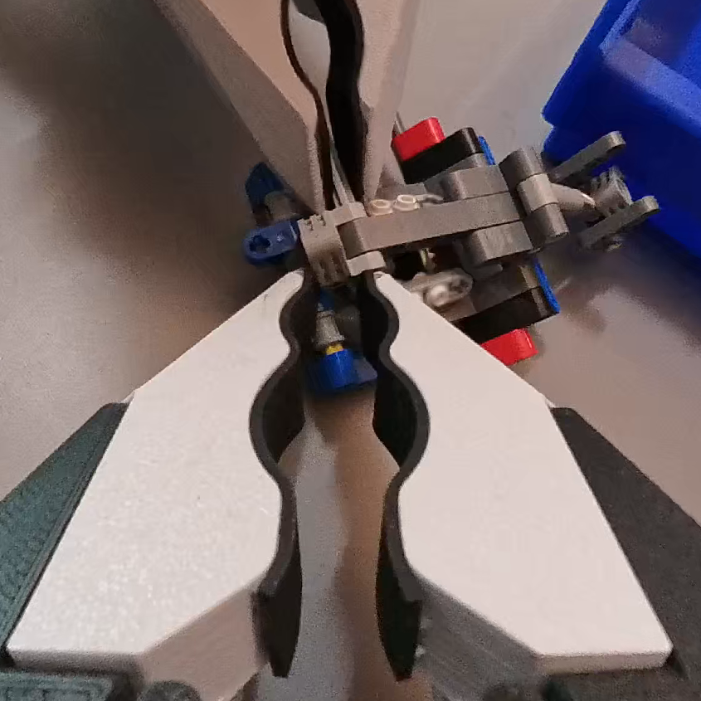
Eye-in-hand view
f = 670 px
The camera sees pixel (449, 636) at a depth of 7 centimeters.
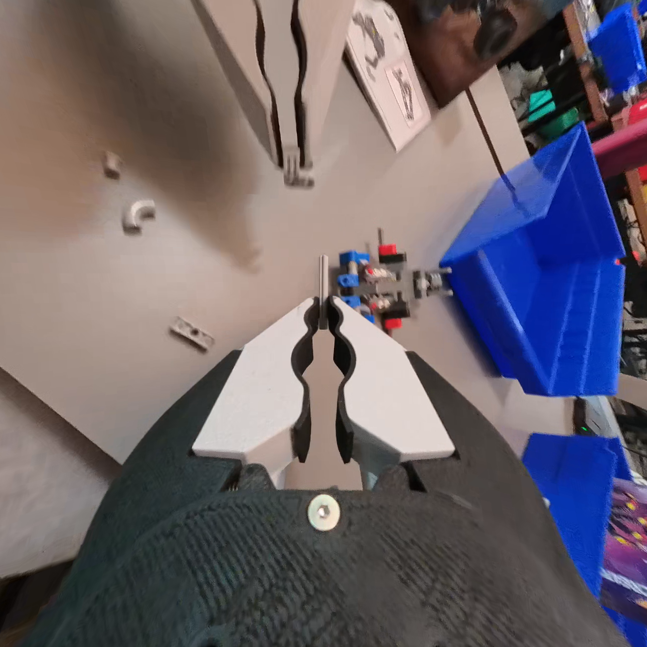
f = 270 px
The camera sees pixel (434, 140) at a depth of 34 centimeters.
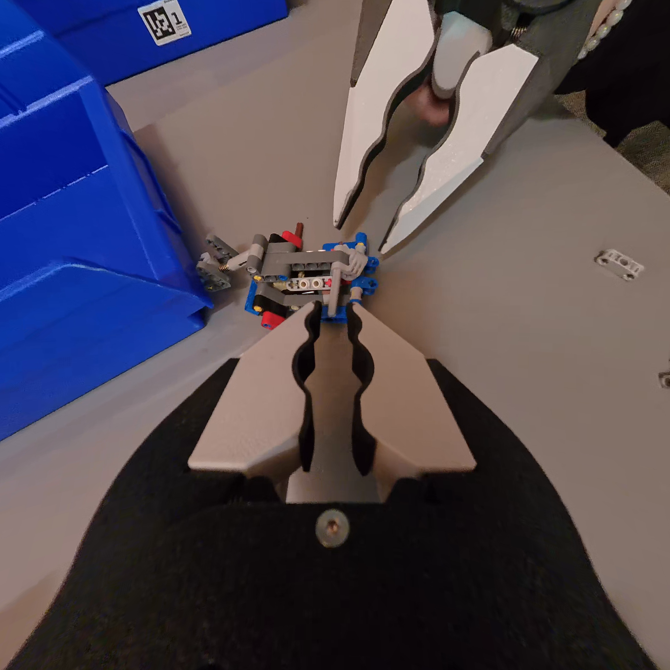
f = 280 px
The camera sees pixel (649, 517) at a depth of 14 centimeters.
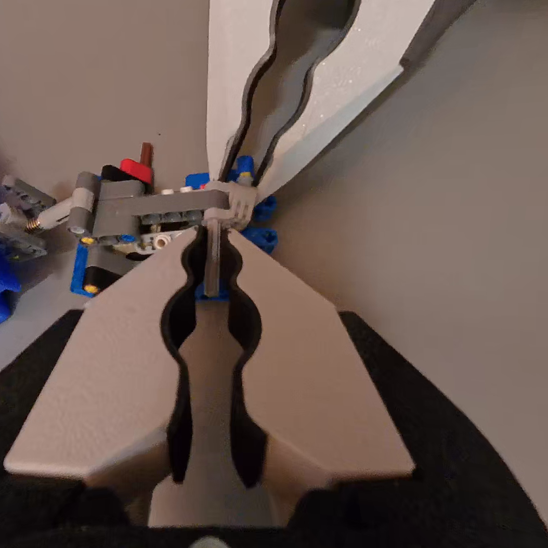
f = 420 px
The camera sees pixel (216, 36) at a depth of 13 centimeters.
